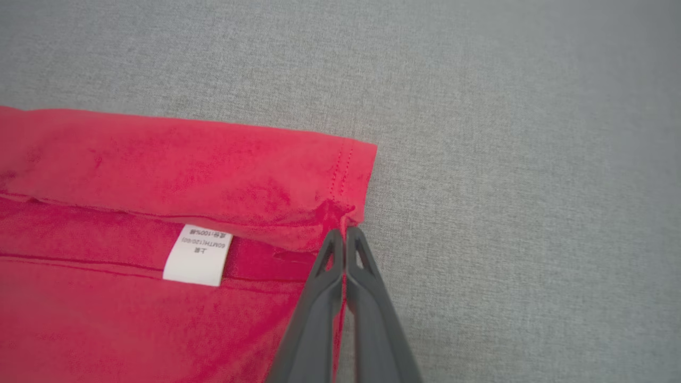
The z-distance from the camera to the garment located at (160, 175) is 12.4 cm.
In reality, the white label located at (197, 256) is 2.5 cm wide.
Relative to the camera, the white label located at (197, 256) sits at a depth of 11.9 cm.
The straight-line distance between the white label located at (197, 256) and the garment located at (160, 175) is 4.2 cm.
